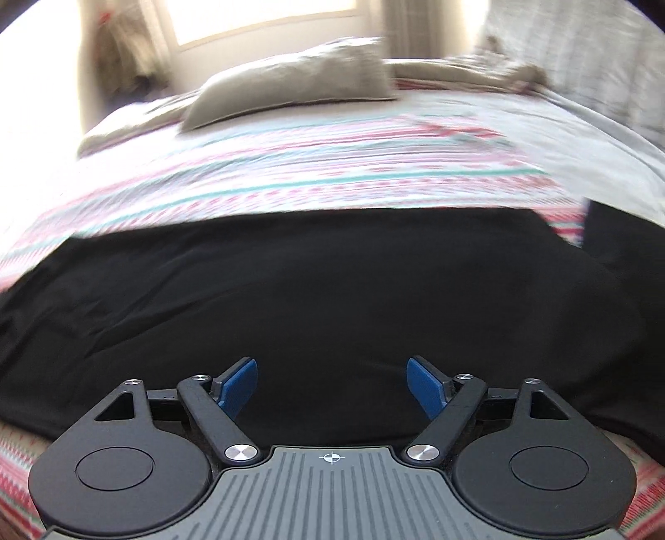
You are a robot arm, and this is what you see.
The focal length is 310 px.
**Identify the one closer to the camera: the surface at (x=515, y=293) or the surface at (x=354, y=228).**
The surface at (x=515, y=293).

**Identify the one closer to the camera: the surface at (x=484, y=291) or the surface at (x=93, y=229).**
The surface at (x=484, y=291).

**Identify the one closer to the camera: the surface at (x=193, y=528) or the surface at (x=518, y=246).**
The surface at (x=193, y=528).

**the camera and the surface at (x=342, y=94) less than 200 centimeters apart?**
Yes.

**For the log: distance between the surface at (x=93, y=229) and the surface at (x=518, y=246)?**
60.5 centimeters.

